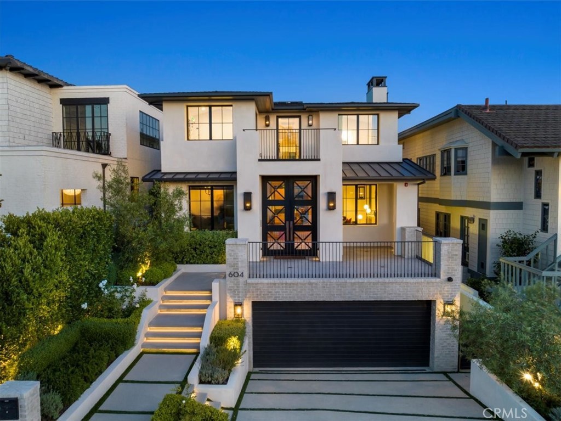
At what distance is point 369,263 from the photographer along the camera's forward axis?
39.4ft

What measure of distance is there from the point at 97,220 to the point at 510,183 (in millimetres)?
14433

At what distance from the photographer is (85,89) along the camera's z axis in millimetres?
16710

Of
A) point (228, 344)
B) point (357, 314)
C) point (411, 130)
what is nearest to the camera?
point (228, 344)

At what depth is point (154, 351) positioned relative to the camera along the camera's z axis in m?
9.24

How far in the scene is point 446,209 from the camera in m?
17.1

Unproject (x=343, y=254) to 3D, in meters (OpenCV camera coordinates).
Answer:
(2.44, 1.70, 13.43)

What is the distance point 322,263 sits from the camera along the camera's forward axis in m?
12.2

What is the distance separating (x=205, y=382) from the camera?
25.6 ft

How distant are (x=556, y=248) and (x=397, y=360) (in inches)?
257

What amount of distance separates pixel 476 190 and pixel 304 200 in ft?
23.5

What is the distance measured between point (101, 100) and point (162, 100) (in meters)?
4.55

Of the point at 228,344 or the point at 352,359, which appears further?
the point at 352,359

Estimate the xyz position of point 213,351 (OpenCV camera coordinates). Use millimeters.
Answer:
(-1618, 3365, 8303)

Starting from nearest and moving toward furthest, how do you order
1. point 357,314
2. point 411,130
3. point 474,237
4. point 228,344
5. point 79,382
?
point 79,382 < point 228,344 < point 357,314 < point 474,237 < point 411,130

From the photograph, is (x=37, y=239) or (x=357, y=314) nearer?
(x=37, y=239)

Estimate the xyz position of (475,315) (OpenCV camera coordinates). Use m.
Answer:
(4.35, 2.34, 7.72)

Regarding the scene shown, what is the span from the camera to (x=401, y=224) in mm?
14098

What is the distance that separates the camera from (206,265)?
44.1 feet

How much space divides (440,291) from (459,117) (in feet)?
29.2

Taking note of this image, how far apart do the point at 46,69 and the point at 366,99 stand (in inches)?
671

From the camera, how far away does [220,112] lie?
1465cm

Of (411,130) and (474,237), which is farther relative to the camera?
(411,130)
